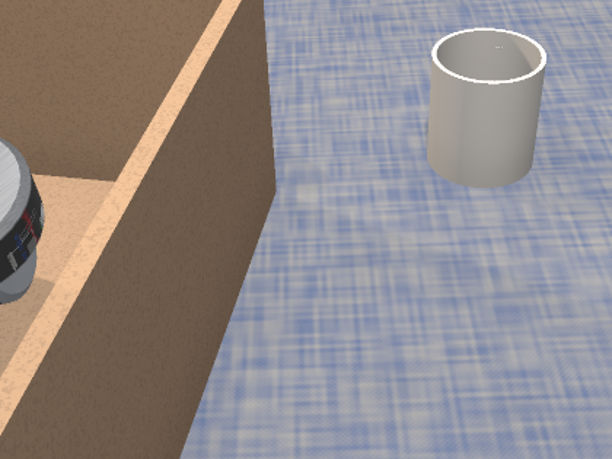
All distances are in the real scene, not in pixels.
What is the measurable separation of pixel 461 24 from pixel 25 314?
476 mm

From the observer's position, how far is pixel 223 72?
1.642 feet

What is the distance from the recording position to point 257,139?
1.942 ft

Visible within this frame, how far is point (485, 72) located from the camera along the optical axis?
68.2cm

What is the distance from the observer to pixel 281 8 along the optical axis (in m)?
0.886

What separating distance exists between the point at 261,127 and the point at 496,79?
19.1 centimetres

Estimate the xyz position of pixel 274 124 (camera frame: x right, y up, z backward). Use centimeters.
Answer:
(-2.4, 8.2, -73.1)

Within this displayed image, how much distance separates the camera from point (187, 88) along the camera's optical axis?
450 mm

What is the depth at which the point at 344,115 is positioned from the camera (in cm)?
73.7

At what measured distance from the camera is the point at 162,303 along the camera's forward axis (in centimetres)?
43.8

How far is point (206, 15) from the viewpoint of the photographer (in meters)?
0.574

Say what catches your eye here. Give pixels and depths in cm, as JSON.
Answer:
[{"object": "mug", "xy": [484, 114], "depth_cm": 62.1}]

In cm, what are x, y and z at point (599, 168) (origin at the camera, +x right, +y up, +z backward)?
(20.7, 4.3, -67.2)
